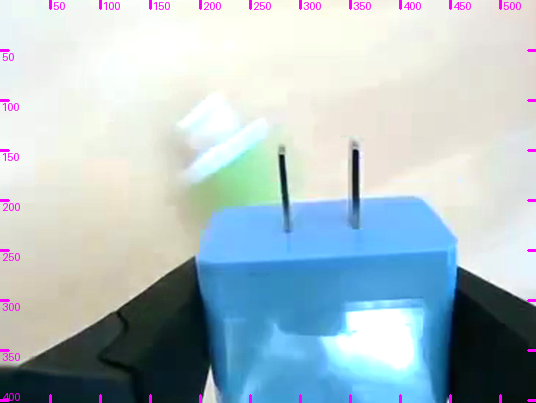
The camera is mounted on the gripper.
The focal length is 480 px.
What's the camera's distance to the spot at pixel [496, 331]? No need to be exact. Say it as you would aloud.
Seven centimetres.
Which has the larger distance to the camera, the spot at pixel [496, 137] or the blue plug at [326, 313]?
The spot at pixel [496, 137].
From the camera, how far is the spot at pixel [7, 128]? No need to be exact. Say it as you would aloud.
Seventeen centimetres.
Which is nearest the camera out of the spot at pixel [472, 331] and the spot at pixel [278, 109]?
The spot at pixel [472, 331].
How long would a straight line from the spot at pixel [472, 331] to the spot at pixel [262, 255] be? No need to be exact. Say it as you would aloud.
Four centimetres.
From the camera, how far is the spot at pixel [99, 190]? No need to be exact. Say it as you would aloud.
Nineteen centimetres.
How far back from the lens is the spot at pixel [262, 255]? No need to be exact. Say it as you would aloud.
Eight centimetres.
